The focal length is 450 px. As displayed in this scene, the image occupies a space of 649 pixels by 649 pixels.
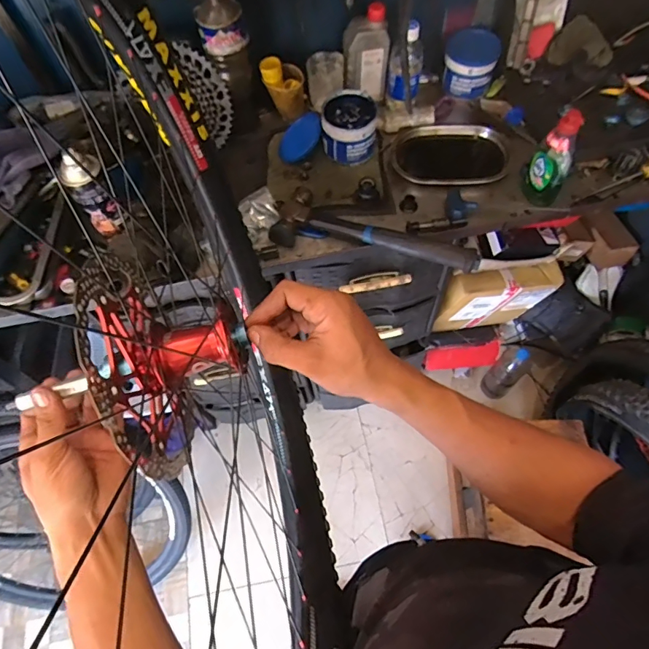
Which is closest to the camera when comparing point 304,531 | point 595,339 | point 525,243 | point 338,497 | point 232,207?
point 304,531

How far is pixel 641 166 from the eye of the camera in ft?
2.609

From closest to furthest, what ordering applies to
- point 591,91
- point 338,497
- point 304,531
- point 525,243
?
point 304,531, point 591,91, point 525,243, point 338,497

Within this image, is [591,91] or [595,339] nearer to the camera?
[591,91]

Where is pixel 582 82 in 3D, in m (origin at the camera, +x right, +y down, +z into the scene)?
(0.498, -0.467, 0.866)

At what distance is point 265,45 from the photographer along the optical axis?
851mm

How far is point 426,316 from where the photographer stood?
3.630ft

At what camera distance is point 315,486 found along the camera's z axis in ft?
2.113

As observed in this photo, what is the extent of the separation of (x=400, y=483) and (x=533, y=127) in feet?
3.403

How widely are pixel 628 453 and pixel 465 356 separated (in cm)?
51.3

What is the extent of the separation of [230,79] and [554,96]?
0.627 m

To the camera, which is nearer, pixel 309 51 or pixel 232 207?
pixel 232 207

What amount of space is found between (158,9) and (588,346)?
1.323 metres

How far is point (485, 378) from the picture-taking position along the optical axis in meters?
1.476

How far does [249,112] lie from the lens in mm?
877

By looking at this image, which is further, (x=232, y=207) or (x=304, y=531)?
(x=232, y=207)

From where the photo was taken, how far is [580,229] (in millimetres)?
1229

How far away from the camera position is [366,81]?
0.890m

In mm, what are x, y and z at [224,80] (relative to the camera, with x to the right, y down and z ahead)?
(-179, -434, 798)

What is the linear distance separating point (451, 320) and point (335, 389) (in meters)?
0.949

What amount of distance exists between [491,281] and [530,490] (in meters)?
0.798

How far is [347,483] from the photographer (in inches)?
56.48

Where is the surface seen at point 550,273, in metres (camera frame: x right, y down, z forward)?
(0.569, -0.130, 1.130)
